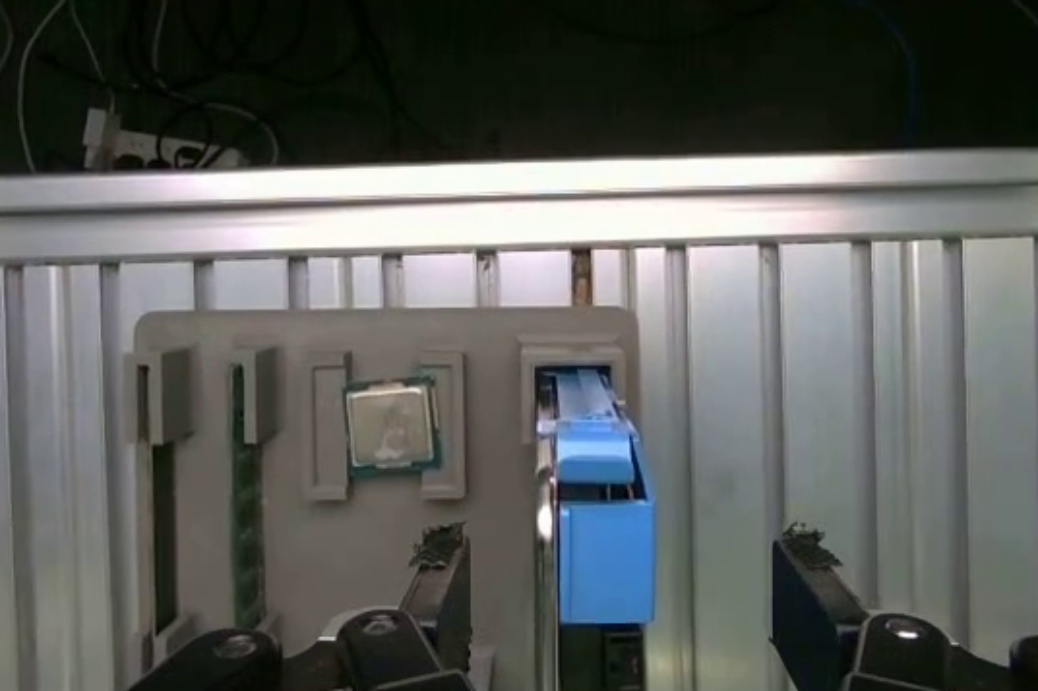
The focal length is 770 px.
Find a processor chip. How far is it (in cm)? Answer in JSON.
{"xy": [390, 415], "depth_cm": 30.2}
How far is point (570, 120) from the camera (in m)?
1.139
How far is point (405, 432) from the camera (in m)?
0.302
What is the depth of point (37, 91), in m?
1.140
